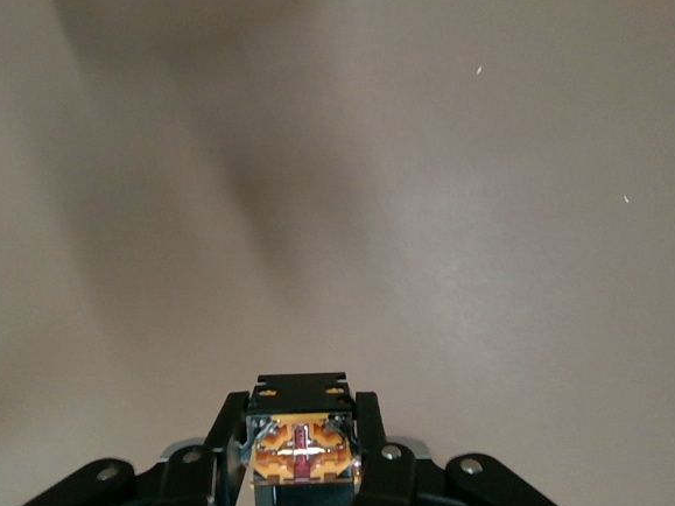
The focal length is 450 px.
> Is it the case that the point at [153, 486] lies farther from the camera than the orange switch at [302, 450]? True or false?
false
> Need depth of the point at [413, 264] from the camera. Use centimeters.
40.6 centimeters
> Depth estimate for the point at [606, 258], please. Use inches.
15.4 inches
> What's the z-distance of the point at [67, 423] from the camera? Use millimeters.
457 millimeters
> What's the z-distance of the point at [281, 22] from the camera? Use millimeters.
388 millimeters
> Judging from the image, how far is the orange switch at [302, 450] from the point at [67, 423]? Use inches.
16.4 inches
